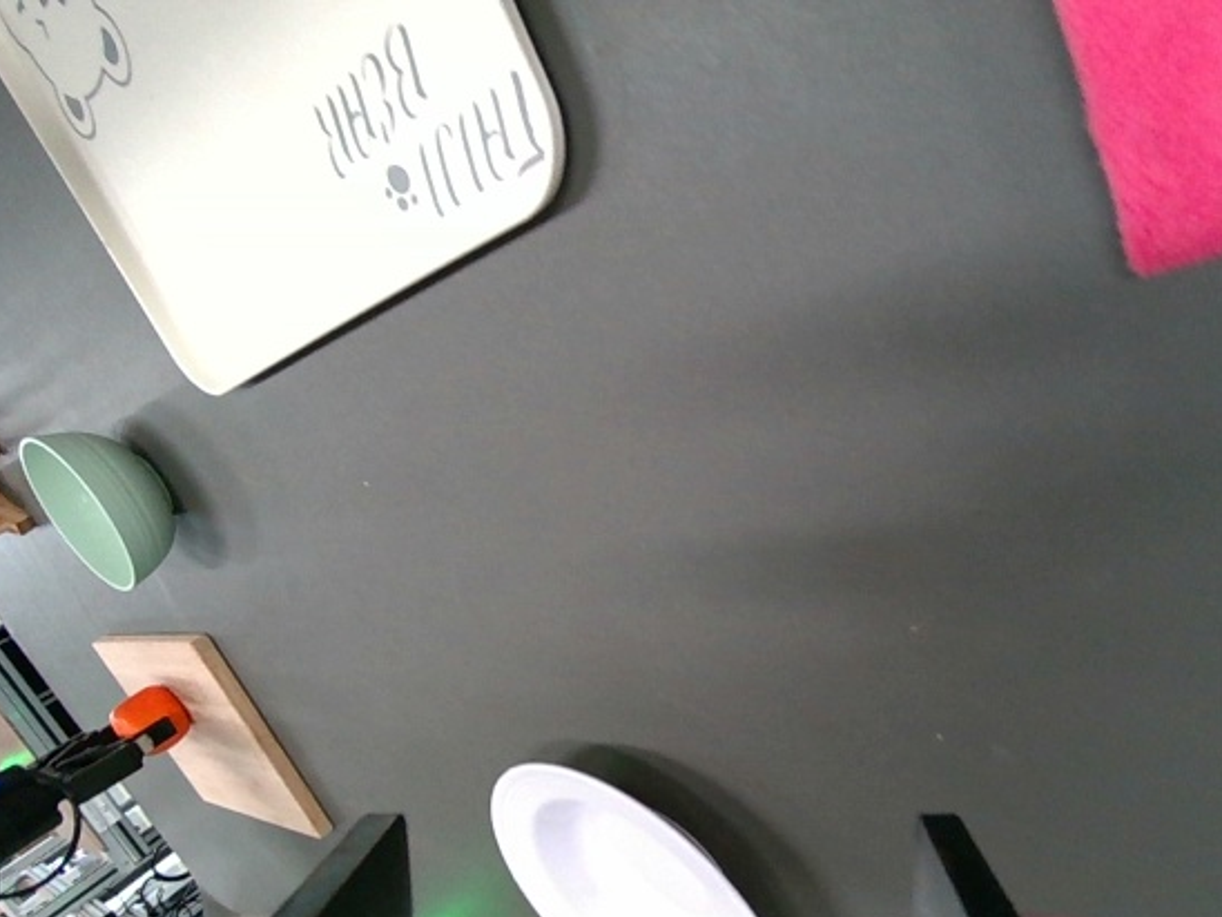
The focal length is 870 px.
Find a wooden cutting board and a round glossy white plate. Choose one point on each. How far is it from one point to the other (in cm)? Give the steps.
Wooden cutting board: at (233, 757), depth ~ 92.9 cm
Round glossy white plate: at (623, 886), depth ~ 56.1 cm
Offset in the image plane ~ 45.8 cm
Depth offset = 92.9 - 56.1 = 36.8 cm
Distance = sqrt(offset in the image plane**2 + depth offset**2) = sqrt(45.8**2 + 36.8**2) = 58.8 cm
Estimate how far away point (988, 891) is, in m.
0.123
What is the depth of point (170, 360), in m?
0.577
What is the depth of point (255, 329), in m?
0.491
